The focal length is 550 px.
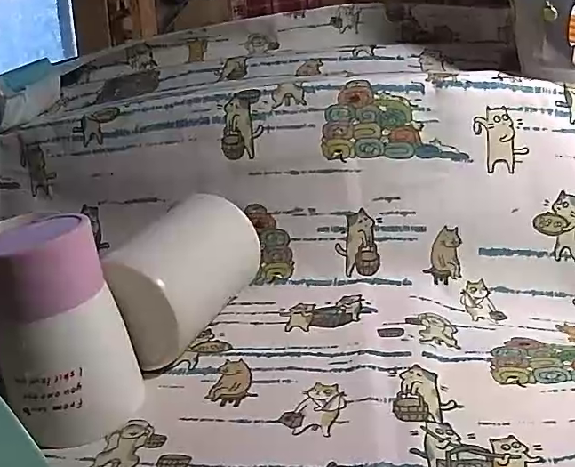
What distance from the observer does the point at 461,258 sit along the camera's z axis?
0.398m

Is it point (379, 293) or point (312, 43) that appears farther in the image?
point (312, 43)

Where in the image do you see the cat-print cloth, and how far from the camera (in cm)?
[403,462], 22.0 cm

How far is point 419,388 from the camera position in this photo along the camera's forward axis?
10.74 inches

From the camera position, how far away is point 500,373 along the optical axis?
283 mm

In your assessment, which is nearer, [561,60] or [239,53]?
[561,60]

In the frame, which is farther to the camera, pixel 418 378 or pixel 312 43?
pixel 312 43

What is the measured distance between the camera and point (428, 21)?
51.8cm

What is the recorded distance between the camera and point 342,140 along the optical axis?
411 mm

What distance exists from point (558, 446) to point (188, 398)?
0.195 meters

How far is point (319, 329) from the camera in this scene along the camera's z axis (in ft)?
1.140

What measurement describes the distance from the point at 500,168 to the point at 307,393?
0.752ft

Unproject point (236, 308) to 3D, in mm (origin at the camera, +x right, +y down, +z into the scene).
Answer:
(-36, 53, 389)

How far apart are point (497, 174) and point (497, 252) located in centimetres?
5.9

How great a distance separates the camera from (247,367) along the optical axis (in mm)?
310

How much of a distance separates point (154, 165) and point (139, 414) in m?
0.229

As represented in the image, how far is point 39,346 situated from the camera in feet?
0.791

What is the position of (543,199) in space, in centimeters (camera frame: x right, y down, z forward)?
(18.9, -3.2, 37.8)
